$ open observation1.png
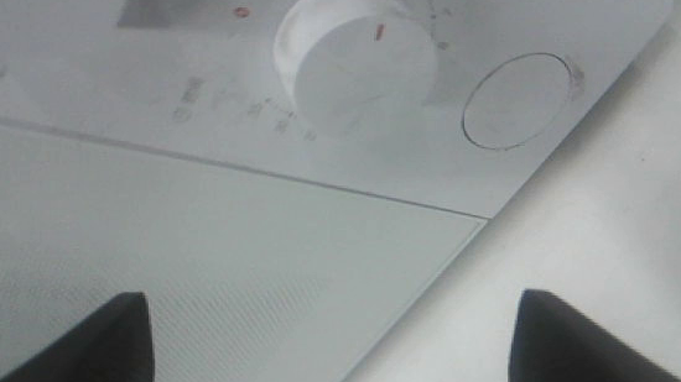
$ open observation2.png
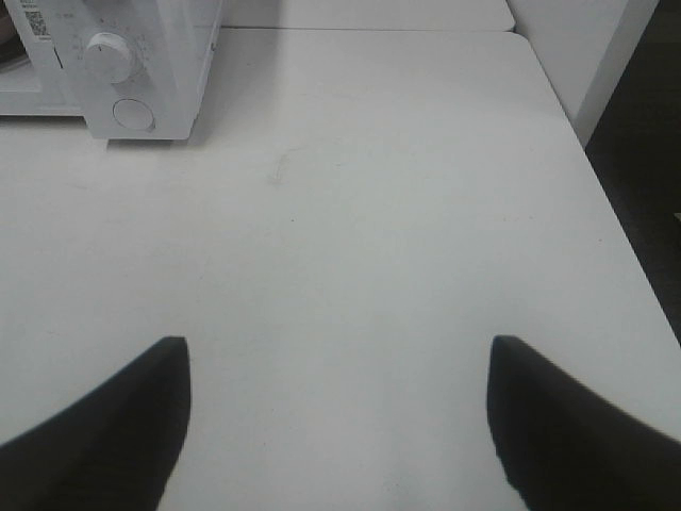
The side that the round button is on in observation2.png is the left.
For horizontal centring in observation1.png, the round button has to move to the left.
